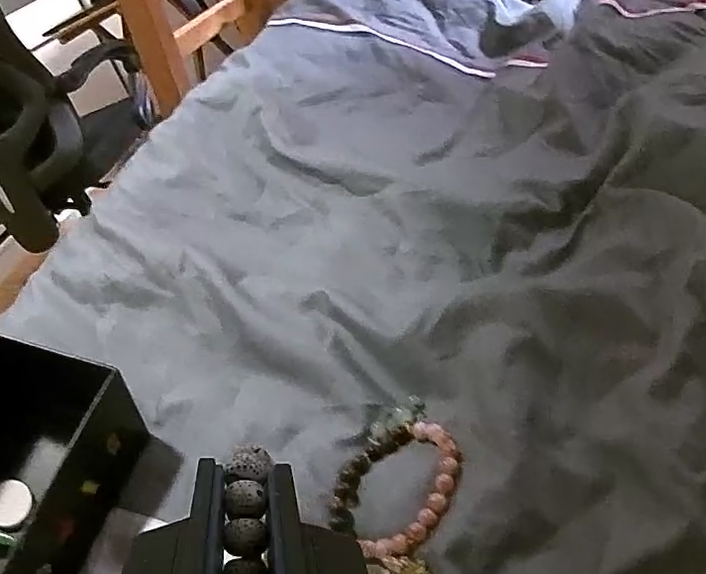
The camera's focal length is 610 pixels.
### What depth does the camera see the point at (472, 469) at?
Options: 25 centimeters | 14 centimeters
25 centimeters

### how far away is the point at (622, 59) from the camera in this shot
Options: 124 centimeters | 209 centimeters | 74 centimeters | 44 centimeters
44 centimeters

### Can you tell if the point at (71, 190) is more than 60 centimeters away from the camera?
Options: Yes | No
Yes

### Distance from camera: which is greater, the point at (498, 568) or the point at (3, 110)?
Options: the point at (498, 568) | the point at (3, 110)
the point at (3, 110)

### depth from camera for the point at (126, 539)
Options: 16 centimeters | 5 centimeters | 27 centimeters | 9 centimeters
27 centimeters

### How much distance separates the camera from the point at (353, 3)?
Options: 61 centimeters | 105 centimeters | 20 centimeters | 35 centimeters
61 centimeters

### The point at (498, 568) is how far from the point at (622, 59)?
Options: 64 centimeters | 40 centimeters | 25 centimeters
40 centimeters

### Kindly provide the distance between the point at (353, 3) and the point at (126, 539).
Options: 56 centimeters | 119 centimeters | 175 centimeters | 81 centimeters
56 centimeters

